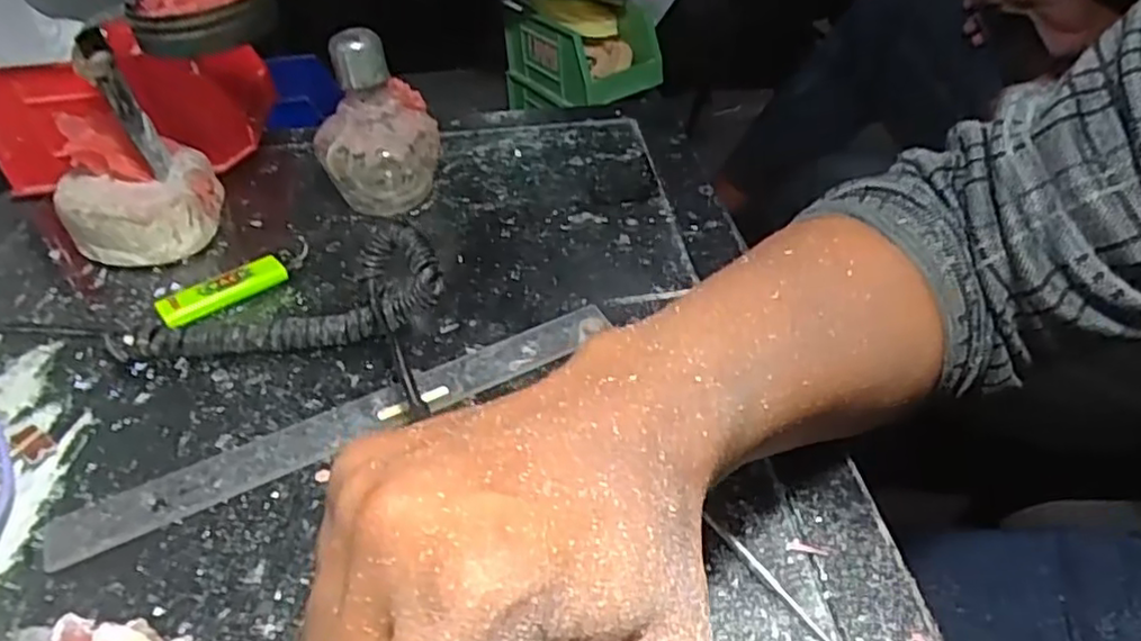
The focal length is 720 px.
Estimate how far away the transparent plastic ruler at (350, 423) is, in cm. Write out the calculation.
Opposite edges: (41, 551), (607, 319)
Physical size: about 28.3 cm
Apparent size = sqrt((607 - 41)^2 + (551 - 319)^2) = 612 px
Distance = focal length * physical size / apparent size = 720 * 28.3 / 612 = 33.3 cm
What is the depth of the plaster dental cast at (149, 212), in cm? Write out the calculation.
Opposite edges: (52, 201), (224, 201)
Physical size: about 10.7 cm
Apparent size = 224 - 52 = 172 px
Distance = focal length * physical size / apparent size = 720 * 10.7 / 172 = 44.8 cm
